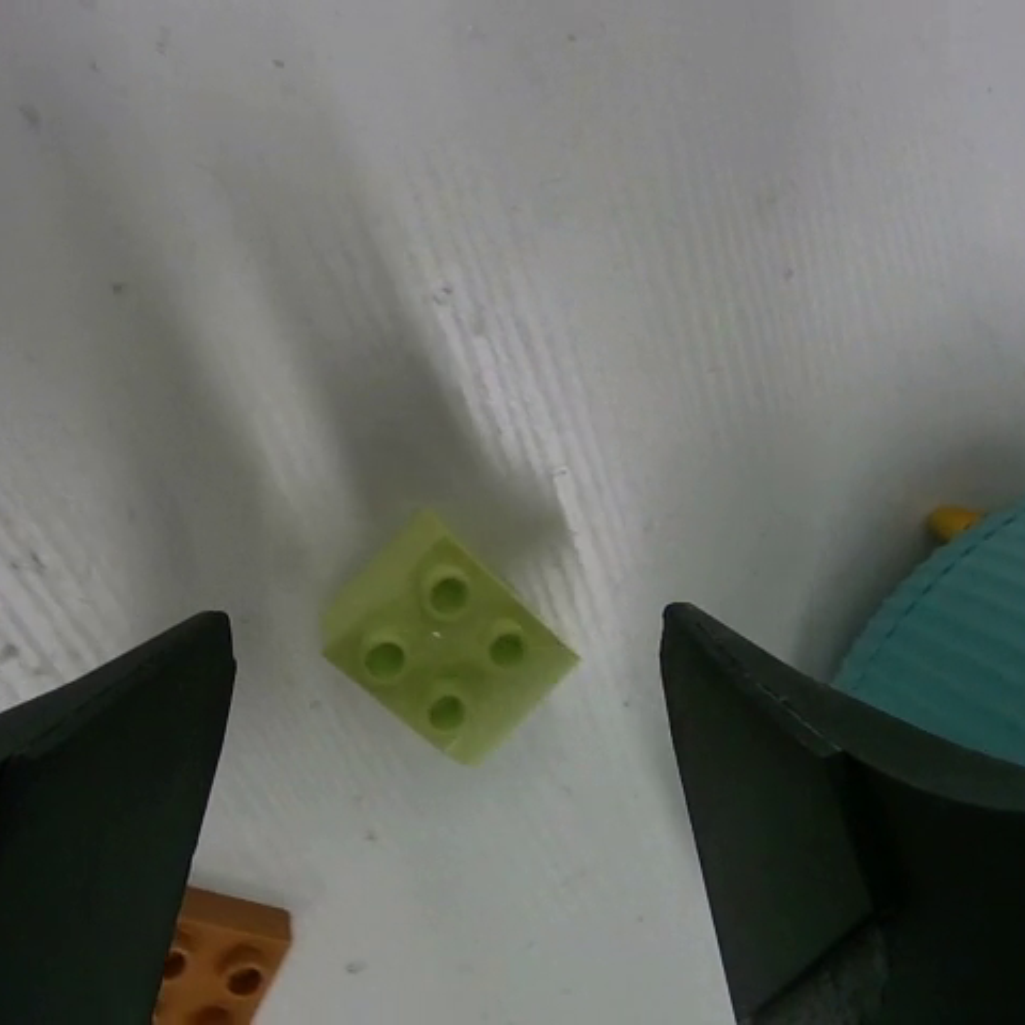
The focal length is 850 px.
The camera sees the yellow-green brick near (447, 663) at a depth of 15.5 cm.
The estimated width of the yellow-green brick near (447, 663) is 4.3 cm.
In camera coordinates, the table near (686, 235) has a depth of 16.5 cm.
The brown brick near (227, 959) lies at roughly 17.2 cm from the camera.
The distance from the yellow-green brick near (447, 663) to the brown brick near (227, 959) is 8.1 cm.
